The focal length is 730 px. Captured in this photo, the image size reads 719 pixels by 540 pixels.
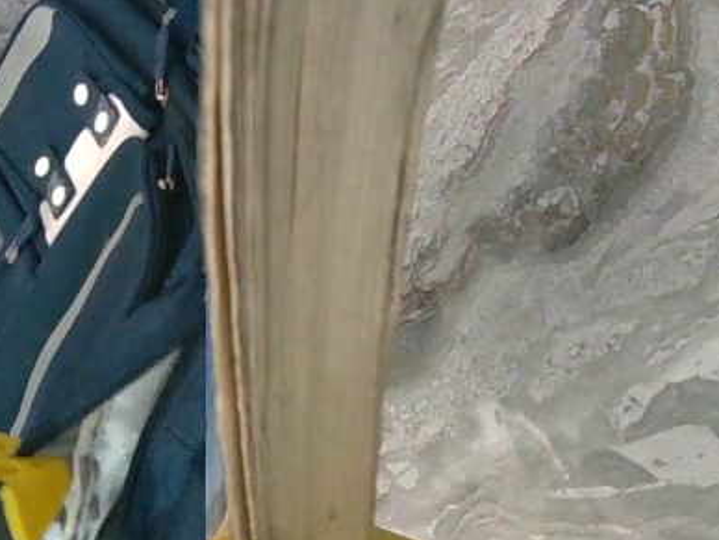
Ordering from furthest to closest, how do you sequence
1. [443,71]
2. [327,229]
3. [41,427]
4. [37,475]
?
[443,71] > [41,427] > [37,475] > [327,229]

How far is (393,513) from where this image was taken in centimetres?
30.9

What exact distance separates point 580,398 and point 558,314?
3.2 centimetres

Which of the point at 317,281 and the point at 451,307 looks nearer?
the point at 317,281

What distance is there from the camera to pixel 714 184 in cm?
25.7

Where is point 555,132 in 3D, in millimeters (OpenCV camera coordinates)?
(77, -54, 299)

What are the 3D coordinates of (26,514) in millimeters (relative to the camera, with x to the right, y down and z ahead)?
(-129, 95, 267)

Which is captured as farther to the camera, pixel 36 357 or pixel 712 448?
pixel 36 357

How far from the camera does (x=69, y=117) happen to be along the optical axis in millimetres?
474

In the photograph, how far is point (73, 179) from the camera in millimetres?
462

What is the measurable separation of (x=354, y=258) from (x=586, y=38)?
26.8cm

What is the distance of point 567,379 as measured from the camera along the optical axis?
27.4 cm

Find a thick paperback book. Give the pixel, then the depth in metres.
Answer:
(306,258), 0.061 metres

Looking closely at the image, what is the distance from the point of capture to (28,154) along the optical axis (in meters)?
0.495

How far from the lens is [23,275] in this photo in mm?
473

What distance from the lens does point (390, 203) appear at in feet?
0.207

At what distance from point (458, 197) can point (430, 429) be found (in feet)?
0.329
